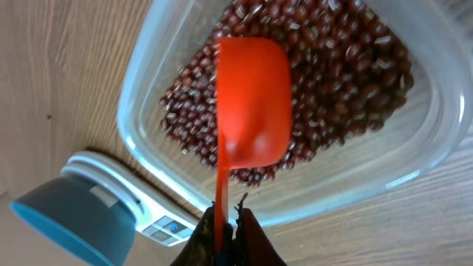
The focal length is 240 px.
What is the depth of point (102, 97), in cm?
26.4
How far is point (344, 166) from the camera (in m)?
0.195
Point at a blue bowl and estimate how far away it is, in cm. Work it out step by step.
Position in the image: (87, 226)
Edge pixels: (37, 188), (129, 249)
Span in the image = sqrt((129 - 37)^2 + (249 - 188)^2) = 110 px
True span: about 13.9 cm
Distance = focal length * true span / span in the image = 240 * 13.9 / 110 = 30.3 cm
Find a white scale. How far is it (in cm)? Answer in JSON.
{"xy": [166, 224], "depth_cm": 37.0}
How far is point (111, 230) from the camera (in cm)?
29.9
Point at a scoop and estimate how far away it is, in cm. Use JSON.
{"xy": [253, 74], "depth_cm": 8.8}
